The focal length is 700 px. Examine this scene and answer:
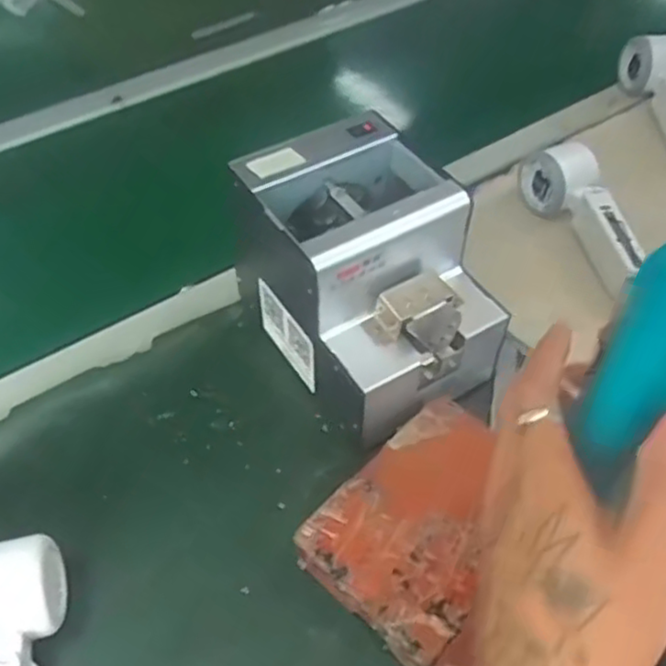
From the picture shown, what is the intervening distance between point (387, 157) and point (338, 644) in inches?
13.15

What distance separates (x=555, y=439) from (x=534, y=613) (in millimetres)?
72

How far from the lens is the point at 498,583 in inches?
11.42

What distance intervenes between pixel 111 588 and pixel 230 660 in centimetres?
9.0

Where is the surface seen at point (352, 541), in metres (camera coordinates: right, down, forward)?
(0.012, 0.126, 0.421)

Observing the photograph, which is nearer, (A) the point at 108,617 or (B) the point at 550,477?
(B) the point at 550,477

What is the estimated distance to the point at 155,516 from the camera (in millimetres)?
476

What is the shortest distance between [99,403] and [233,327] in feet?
0.399

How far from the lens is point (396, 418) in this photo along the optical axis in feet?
1.587

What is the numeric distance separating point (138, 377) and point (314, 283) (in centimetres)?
18.8

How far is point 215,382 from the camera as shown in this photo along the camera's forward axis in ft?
1.784

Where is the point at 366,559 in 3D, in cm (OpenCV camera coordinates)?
(2.0, 13.5, 41.4)

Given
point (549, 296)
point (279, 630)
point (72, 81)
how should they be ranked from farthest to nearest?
point (72, 81), point (549, 296), point (279, 630)

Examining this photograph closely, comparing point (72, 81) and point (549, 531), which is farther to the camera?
point (72, 81)

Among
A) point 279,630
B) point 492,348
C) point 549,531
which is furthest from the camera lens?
point 492,348

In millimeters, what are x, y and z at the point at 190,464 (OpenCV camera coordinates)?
(-103, 95, 501)

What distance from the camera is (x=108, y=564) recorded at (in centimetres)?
45.1

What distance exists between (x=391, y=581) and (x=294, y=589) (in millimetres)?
71

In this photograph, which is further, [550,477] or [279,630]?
[279,630]

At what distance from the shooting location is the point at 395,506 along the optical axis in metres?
0.434

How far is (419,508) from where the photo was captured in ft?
1.418

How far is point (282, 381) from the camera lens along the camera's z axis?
541mm

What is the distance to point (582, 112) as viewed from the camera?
748 mm
